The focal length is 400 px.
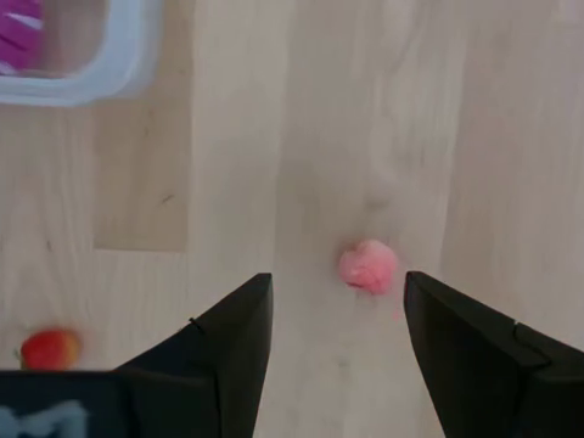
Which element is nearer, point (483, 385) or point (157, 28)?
point (483, 385)

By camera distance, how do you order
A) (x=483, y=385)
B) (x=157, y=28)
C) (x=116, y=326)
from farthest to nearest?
(x=116, y=326) → (x=157, y=28) → (x=483, y=385)

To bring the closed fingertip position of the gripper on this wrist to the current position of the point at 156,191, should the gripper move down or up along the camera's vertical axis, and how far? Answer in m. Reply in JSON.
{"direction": "up", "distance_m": 0.033}

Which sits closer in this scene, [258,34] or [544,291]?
[258,34]

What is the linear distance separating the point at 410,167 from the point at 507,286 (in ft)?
0.31

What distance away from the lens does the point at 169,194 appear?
206mm

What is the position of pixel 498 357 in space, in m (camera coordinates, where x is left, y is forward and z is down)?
(-0.033, 0.062, 0.022)

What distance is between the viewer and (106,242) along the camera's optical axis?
0.21 m

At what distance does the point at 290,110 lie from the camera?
20.4 centimetres

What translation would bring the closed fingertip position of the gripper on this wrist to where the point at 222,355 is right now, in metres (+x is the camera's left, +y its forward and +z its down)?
(0.024, -0.046, 0.003)

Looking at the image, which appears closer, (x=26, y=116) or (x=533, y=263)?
(x=26, y=116)

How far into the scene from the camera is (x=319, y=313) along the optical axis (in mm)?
221

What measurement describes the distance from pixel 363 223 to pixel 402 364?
8.8 cm

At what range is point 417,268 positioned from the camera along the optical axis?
22.1 centimetres

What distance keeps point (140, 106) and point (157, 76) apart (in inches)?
0.69

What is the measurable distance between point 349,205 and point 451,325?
14.0 centimetres

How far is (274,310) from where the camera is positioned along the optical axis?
8.62 inches

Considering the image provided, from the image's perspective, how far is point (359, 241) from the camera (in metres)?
0.22

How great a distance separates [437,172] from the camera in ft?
0.70

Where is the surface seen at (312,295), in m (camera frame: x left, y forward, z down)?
(-0.011, 0.219, 0.042)

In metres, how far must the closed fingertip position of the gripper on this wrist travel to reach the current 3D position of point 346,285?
0.11

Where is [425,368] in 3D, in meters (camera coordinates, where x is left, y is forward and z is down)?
(-0.031, 0.090, 0.035)

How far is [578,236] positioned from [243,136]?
0.20 m

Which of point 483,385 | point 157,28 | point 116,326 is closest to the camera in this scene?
point 483,385

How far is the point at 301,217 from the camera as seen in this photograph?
212mm

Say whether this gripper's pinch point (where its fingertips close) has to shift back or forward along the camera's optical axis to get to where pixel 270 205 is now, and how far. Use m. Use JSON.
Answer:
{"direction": "forward", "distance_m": 0.101}

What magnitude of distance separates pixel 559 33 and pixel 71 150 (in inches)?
10.39
